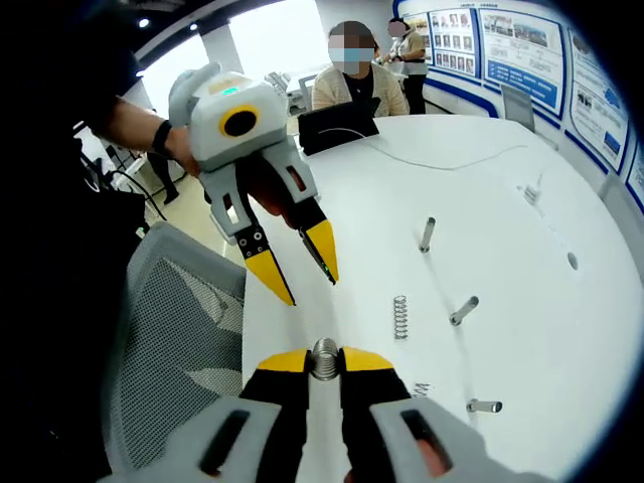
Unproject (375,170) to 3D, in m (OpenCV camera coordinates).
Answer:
(0.107, -0.169, 0.425)

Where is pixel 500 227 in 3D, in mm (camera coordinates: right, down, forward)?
(303, -37, 275)

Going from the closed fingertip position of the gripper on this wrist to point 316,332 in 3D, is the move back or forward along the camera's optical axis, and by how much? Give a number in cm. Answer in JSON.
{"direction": "forward", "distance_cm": 11.9}

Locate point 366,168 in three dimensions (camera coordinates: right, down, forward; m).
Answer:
(0.089, -0.177, 0.436)

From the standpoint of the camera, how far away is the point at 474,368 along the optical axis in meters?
0.172

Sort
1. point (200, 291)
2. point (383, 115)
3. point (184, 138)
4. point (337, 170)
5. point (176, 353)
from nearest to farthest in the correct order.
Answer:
point (184, 138)
point (176, 353)
point (200, 291)
point (337, 170)
point (383, 115)

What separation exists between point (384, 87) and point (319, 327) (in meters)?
1.013

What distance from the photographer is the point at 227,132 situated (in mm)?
114

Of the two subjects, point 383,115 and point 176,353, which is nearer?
point 176,353

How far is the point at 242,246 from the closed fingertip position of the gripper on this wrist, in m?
0.097

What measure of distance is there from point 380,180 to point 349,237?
0.160 meters

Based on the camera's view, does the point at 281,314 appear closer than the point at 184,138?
No

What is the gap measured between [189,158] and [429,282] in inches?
12.26

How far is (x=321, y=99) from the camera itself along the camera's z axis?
2.530 ft

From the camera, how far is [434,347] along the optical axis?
20.2 centimetres

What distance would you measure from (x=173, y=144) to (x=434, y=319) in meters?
0.360

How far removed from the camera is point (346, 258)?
0.995 feet

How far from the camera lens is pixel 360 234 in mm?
325

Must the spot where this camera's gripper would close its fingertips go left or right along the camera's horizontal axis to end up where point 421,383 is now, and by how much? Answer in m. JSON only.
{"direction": "right", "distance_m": 0.098}

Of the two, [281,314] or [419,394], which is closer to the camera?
[419,394]

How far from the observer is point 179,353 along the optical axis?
20.0 centimetres

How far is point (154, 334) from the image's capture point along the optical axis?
18.1 centimetres

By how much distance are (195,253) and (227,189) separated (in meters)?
0.164

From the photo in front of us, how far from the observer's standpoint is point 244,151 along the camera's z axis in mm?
145

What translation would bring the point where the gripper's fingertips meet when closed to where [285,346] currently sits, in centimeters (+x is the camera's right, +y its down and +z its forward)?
(-5.4, 5.8, 11.3)

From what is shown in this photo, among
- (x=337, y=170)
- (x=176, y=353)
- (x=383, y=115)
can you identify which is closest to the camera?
(x=176, y=353)

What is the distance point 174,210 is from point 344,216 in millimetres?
2712
